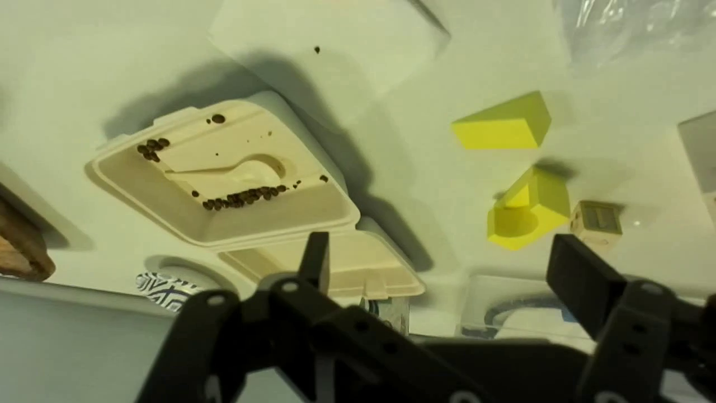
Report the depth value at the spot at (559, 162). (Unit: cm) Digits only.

32.0

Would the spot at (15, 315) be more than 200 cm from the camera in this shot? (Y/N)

N

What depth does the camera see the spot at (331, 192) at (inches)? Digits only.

15.4

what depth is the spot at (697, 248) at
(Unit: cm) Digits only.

36.6

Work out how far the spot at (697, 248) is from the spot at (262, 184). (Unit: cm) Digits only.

40.4

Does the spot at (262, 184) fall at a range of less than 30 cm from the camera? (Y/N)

N

